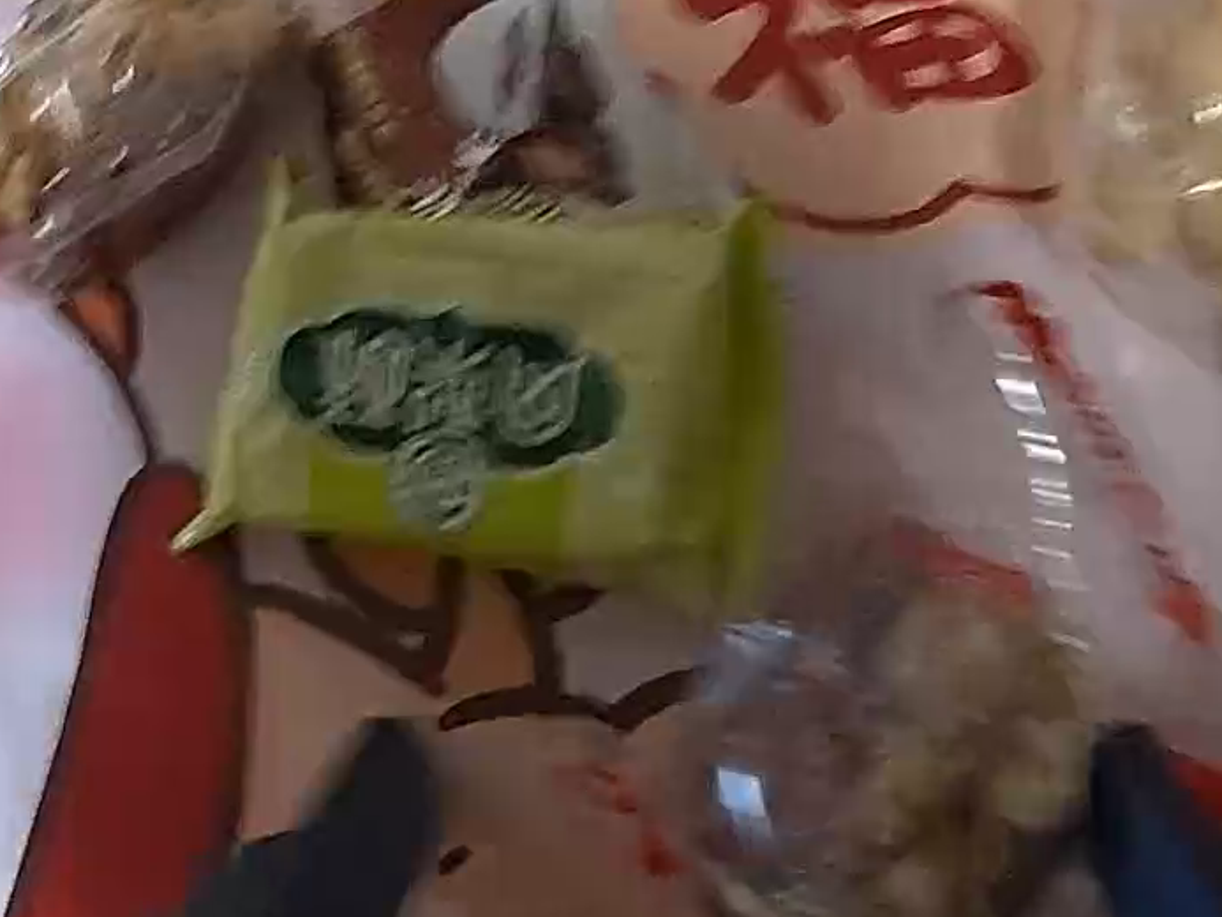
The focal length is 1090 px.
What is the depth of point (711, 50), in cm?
14.7
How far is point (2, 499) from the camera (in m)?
0.12
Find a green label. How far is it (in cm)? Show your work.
Position in the image: (450, 399)
Endpoints: (417, 523), (465, 315)
Size in the image = sqrt((465 - 417)^2 + (523 - 315)^2) = 213 px
Real size ≈ 2.2 cm
Distance from the camera = focal length * real size / size in the image = 1090 * 2.2 / 213 = 11.3 cm
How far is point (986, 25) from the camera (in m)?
0.15
